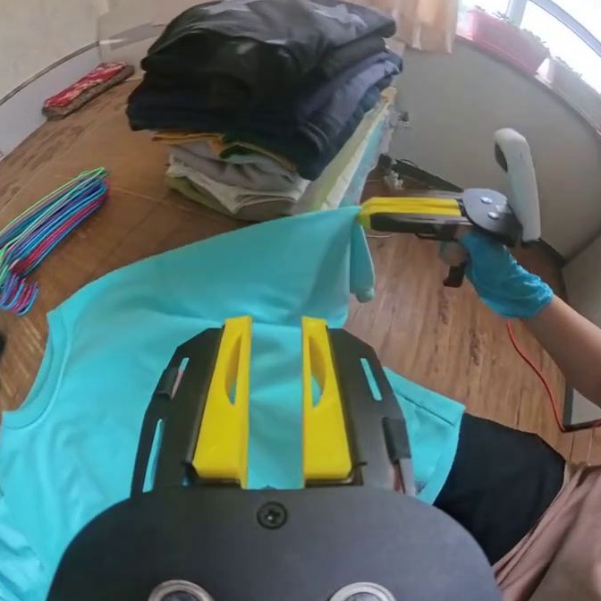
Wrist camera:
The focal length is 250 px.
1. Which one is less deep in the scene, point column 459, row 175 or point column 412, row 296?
Point column 412, row 296
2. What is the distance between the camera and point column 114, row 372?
31.4 centimeters
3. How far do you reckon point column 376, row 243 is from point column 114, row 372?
136.0 centimeters
